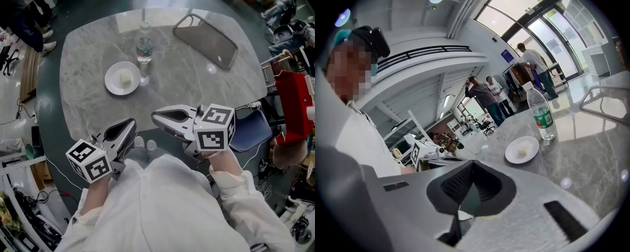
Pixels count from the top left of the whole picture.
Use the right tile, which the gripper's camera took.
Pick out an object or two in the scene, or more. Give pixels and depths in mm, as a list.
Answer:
- plate (521, 149): 295 mm

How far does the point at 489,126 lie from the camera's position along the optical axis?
159.31 inches

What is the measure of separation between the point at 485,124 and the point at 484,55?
10.635 ft

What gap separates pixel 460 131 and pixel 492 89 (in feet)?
9.736

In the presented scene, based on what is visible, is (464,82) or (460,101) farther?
(460,101)

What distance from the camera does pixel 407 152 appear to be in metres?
0.866

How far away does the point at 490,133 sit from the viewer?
143.16 inches

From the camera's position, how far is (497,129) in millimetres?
667

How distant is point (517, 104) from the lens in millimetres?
2803

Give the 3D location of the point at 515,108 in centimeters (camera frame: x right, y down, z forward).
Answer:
(165.7, -63.4, 270.0)

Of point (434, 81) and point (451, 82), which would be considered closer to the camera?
point (434, 81)

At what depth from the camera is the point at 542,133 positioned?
22.7 centimetres

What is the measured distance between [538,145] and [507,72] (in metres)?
3.026

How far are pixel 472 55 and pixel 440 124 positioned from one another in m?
4.061

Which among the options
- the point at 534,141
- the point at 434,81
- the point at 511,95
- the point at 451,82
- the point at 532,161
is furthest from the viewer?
the point at 451,82

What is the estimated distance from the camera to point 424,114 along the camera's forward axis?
396.6 cm

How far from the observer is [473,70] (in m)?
3.274

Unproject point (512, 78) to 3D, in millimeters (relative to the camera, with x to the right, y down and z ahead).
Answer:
(1375, -1611, 2189)
